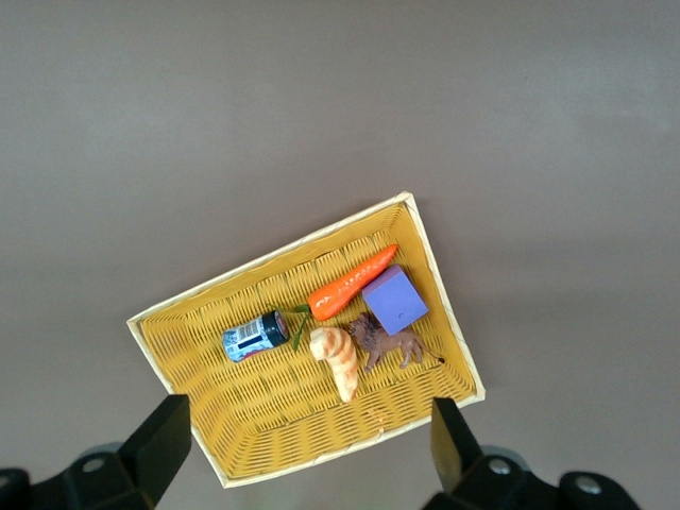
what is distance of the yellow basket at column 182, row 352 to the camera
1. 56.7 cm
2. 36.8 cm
1

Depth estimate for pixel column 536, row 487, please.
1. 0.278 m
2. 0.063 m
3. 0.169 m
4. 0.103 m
4

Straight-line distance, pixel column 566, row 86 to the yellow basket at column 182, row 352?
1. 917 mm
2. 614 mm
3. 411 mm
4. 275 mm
2

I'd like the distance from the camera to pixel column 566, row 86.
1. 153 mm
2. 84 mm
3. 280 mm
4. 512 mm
4

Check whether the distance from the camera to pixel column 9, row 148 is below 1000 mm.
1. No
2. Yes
2

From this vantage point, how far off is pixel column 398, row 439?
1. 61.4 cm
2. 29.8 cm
1

